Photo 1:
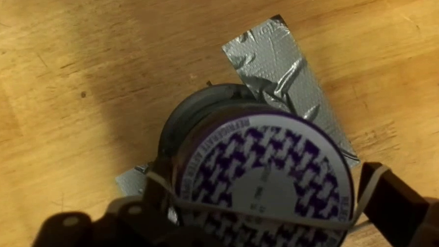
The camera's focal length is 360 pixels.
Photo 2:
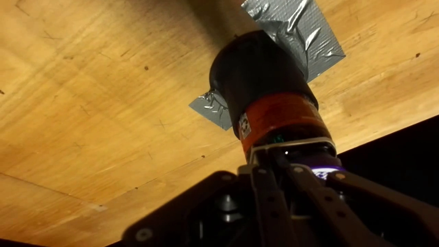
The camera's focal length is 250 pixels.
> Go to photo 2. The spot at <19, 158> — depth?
Roughly 32.7 centimeters from the viewpoint.
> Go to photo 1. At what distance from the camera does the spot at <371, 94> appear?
I'd say 26.8 centimeters.
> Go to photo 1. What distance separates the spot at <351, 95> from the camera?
Roughly 26.8 centimeters from the viewpoint.
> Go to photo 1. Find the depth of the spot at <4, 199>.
Its depth is about 25.7 centimeters.
